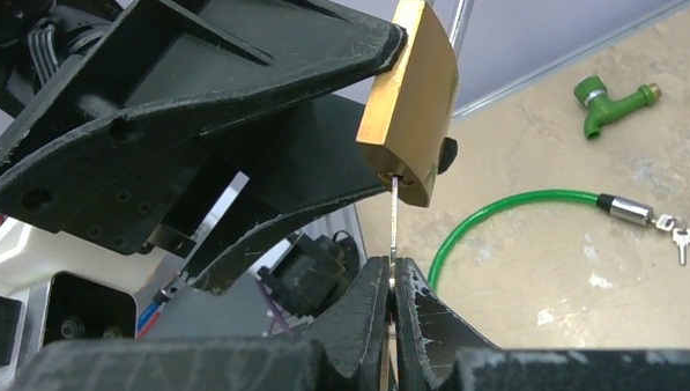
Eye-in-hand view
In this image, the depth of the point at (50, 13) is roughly 22.2 centimetres.
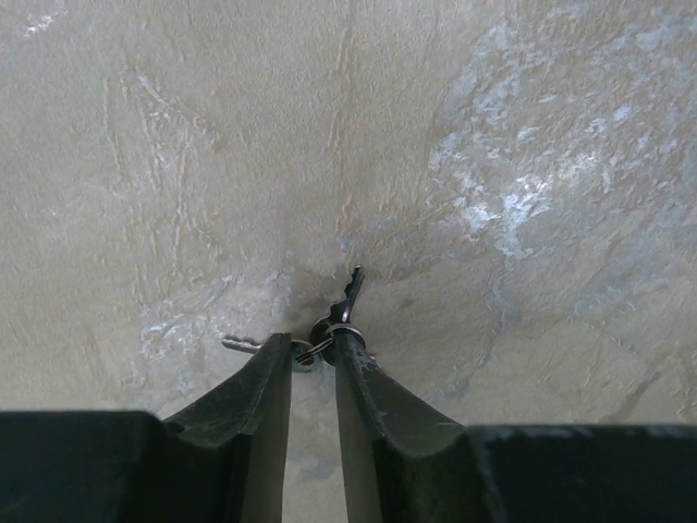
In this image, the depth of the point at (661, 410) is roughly 16.1 centimetres.
